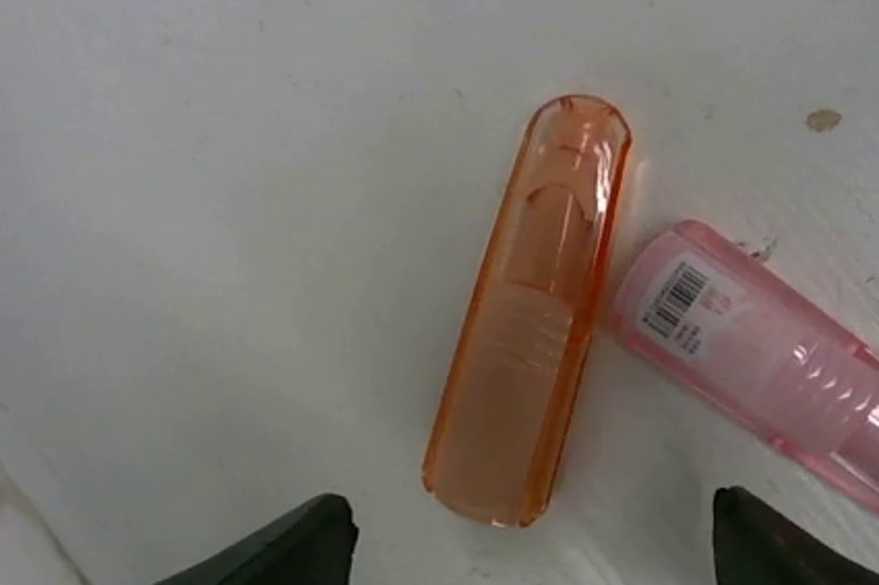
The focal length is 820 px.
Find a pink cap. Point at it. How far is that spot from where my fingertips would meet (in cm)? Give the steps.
Where the fingertips would meet: pixel (531, 508), depth ≈ 14.9 cm
Pink cap: pixel (702, 309), depth ≈ 14.8 cm
Forward = object depth - fingertip depth = 14.8 - 14.9 = -0.1 cm
Right of the fingertips ≈ 3.1 cm
Down from the fingertips ≈ -3.6 cm
Total distance = sqrt(forward^2 + right^2 + down^2) = sqrt((-0.1)^2 + 3.1^2 + (-3.6)^2) = 4.8 cm
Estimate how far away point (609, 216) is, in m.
0.156
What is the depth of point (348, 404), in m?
0.185
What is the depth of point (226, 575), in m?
0.101
